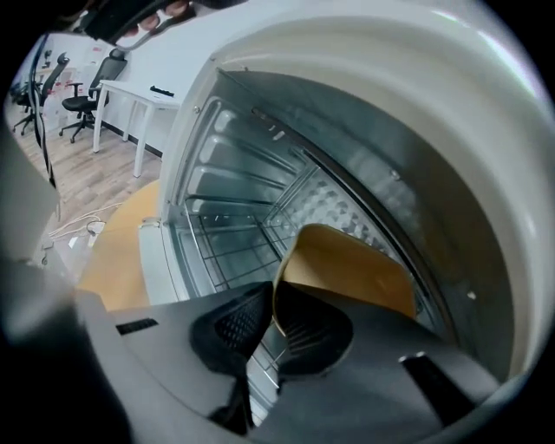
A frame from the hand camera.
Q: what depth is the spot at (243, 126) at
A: Approx. 4.9 in
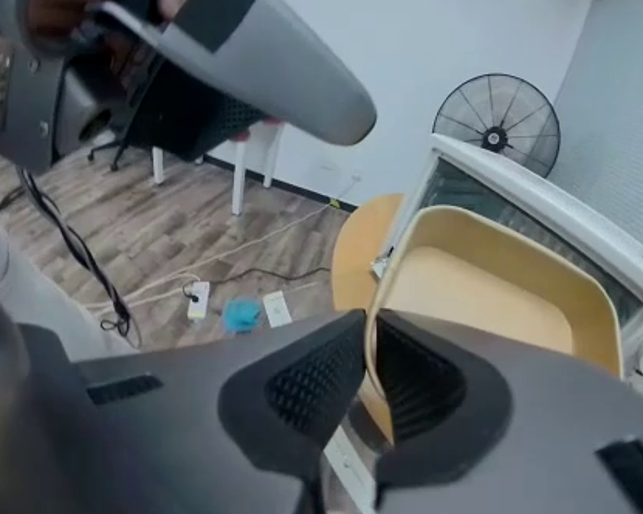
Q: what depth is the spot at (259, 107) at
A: Approx. 2.6 in
